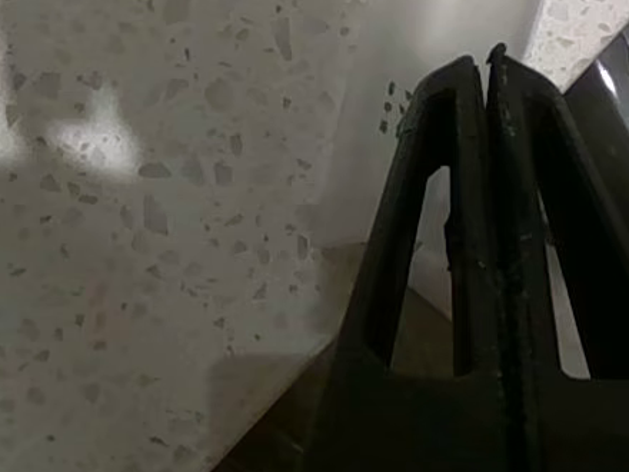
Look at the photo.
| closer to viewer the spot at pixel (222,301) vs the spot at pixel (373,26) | The spot at pixel (373,26). |
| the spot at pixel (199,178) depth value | 18.2 cm. |
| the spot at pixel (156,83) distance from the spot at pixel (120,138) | 1.2 cm. |
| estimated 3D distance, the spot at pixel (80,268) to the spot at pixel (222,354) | 3.3 cm. |
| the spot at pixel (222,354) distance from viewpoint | 19.4 cm. |
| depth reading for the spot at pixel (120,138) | 17.8 cm. |
